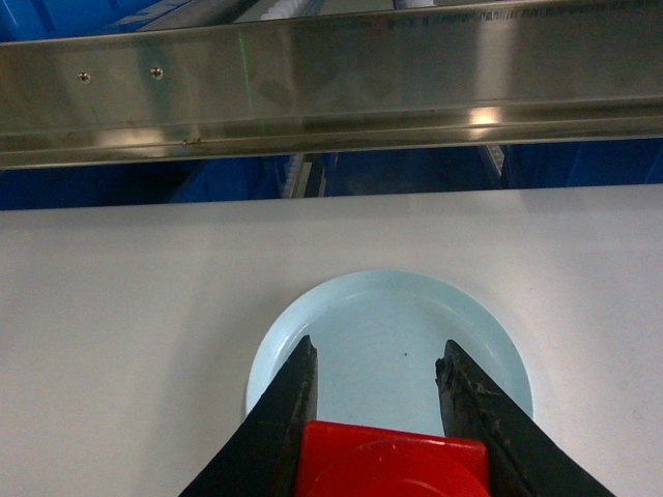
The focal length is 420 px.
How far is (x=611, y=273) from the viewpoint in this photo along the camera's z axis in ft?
1.115

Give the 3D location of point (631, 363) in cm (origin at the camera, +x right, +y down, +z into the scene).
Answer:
(20.6, 7.5, 28.8)

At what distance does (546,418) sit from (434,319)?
0.098 metres

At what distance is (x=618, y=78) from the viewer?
0.287 meters

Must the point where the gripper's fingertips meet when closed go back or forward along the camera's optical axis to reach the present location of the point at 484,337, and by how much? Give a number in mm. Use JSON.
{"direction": "forward", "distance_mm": 197}

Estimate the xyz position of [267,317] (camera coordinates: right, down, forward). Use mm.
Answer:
(-57, 49, 338)

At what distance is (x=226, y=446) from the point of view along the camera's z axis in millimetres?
65

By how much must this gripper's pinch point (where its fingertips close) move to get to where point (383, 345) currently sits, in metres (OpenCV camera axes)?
(0.025, 0.043, 0.207)

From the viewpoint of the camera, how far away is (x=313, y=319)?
32.5 cm

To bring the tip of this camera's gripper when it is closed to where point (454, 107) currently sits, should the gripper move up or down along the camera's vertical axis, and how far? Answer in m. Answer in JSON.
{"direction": "up", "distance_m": 0.136}

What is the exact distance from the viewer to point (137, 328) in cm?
34.3

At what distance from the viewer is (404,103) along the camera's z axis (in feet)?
1.009

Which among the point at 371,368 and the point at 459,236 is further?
the point at 459,236

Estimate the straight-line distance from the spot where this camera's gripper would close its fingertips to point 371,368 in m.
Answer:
0.205

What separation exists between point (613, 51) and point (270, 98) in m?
0.238

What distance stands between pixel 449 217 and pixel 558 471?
34.8 cm

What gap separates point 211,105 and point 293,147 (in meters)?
0.070

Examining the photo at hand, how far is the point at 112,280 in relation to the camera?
381 millimetres

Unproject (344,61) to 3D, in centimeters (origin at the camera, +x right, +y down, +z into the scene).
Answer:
(0.5, -13.6, 28.7)

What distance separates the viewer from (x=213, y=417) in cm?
28.8

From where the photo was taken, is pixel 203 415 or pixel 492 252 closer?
pixel 203 415

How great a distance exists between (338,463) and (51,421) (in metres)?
0.320

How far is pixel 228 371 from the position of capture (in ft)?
1.017

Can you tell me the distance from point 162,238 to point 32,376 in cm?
15.6
